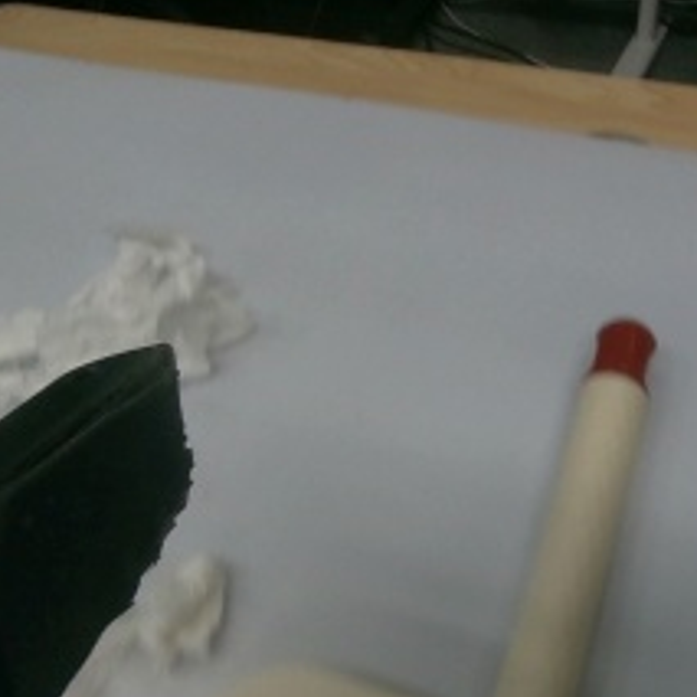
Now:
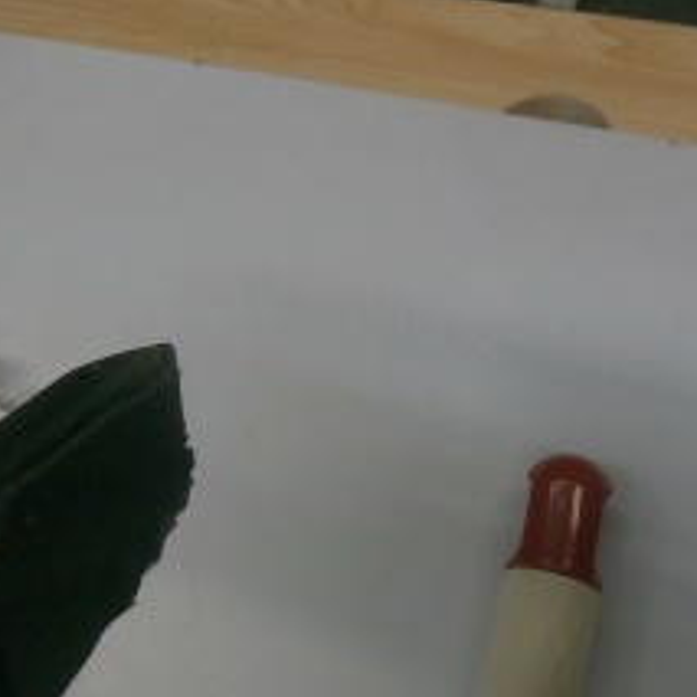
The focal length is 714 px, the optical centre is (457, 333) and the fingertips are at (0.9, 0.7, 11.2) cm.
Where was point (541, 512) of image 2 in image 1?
[607, 341]
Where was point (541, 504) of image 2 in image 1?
[607, 338]
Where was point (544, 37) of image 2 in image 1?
[604, 94]
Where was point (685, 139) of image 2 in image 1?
out of view
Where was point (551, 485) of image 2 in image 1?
[613, 329]
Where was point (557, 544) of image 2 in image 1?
[620, 353]
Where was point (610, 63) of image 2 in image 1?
[653, 112]
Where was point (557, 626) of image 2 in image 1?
[612, 433]
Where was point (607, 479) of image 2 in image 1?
[655, 339]
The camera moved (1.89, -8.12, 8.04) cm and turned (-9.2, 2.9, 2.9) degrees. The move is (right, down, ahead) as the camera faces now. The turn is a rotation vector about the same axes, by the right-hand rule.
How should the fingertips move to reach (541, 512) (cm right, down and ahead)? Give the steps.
Same point in image 1: (607, 341)
Lens distortion: small
Without the rotation = (607, 341) rotated by (9.2, -2.9, -2.9) degrees = (568, 219)
Parallax in y = 219 - 512 = -293 px
Pixels from centre = 219 - 333 = -114 px
Depth = (focal length * move down - pixels from centre * move ahead) / parallax = (714 * (-8.12) - (-114) * 8.04) / (-293) = (-5797.68 - (-916.56)) / (-293) = -4881.12 / (-293) = 16.7 cm
Right of the camera = (x - centre x) * depth / focal length = (541 - 457) * 16.7 / 714 = 2.0 cm
Down from the camera = (y - centre y) * depth / focal length = (512 - 333) * 16.7 / 714 = 4.2 cm
From the fingertips = (right, down, depth) - fingertips = (2.0, 4.2, 16.7) - (0.9, 0.7, 11.2) = (1.1, 3.5, 5.5) cm
Would the fingertips close on that exact spot? no
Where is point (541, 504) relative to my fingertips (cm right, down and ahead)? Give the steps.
Same point in image 1: (607, 338)
Lens distortion: small
Without the rotation = (607, 338) rotated by (9.2, -2.9, -2.9) degrees = (568, 216)
Parallax in y = 216 - 504 = -288 px
Pixels from centre = 216 - 333 = -117 px
Depth = (focal length * move down - pixels from centre * move ahead) / parallax = (714 * (-8.12) - (-117) * 8.04) / (-288) = (-5797.68 - (-940.68)) / (-288) = -4857 / (-288) = 16.9 cm
Right of the camera = (x - centre x) * depth / focal length = (541 - 457) * 16.9 / 714 = 2.0 cm
Down from the camera = (y - centre y) * depth / focal length = (504 - 333) * 16.9 / 714 = 4.0 cm
From the fingertips = (right, down, depth) - fingertips = (2.0, 4.0, 16.9) - (0.9, 0.7, 11.2) = (1.1, 3.3, 5.7) cm
Would the fingertips close on that exact spot? no
